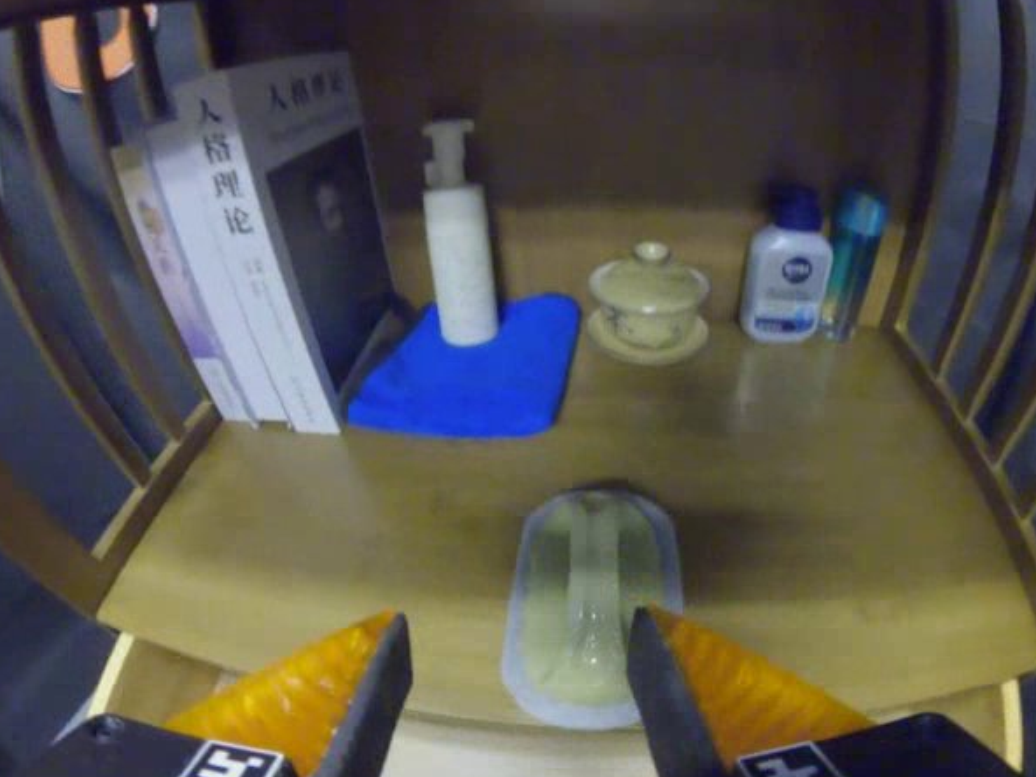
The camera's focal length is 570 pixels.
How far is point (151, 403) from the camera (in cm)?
31.4
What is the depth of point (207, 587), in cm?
26.2
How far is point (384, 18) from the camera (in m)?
0.300
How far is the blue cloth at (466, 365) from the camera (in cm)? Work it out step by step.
True size ≈ 13.3 cm
Opposite edges: (378, 365), (567, 365)
Size in the image = 567 - 378 = 189 px
Depth = focal length * true size / size in the image = 570 * 13.3 / 189 = 40.1 cm
